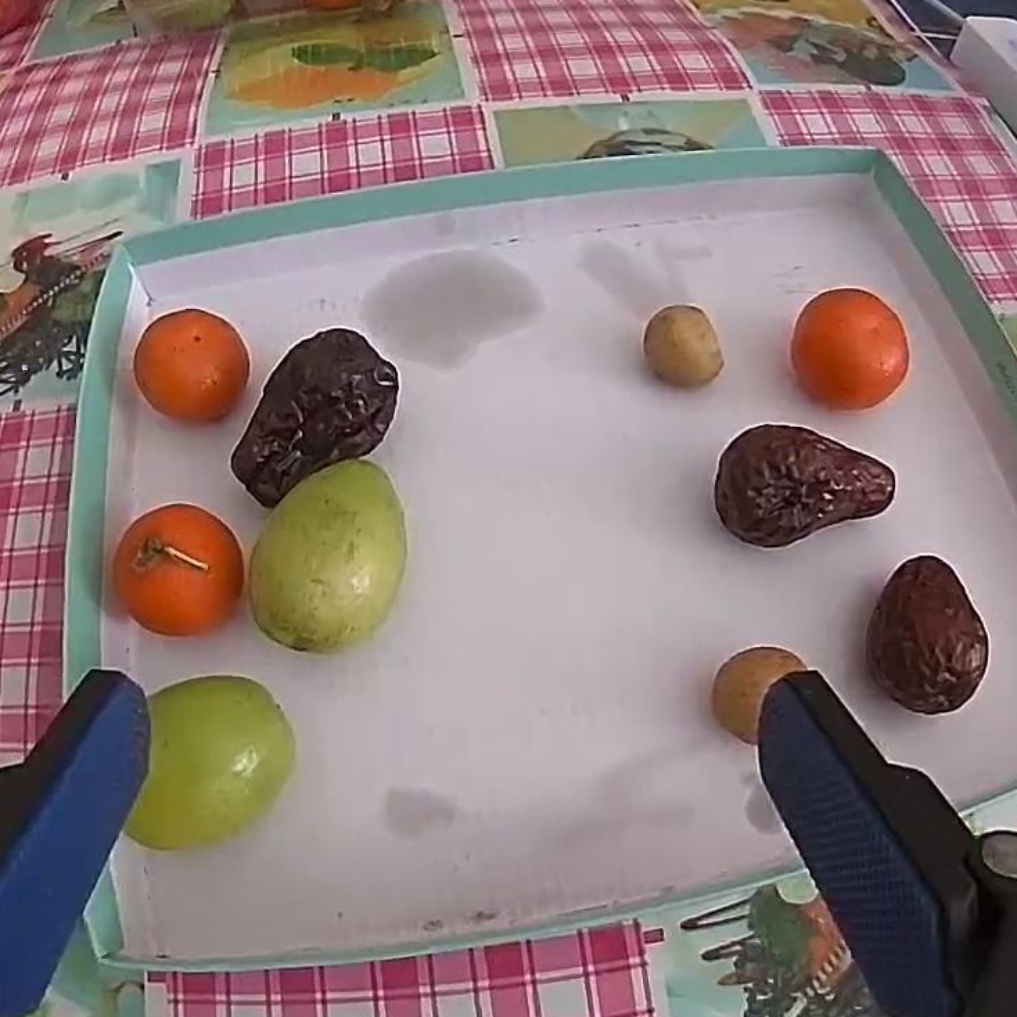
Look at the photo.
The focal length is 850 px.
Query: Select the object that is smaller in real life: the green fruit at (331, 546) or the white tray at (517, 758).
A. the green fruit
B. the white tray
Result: A.
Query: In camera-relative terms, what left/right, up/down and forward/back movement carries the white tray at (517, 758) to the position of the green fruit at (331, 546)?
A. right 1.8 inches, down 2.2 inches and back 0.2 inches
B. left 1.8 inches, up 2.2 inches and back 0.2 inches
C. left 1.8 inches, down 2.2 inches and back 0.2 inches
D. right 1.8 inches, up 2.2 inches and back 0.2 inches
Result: B.
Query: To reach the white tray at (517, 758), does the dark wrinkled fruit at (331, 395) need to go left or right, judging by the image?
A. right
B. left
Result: A.
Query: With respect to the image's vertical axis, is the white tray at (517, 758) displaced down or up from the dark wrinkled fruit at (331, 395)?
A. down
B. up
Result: A.
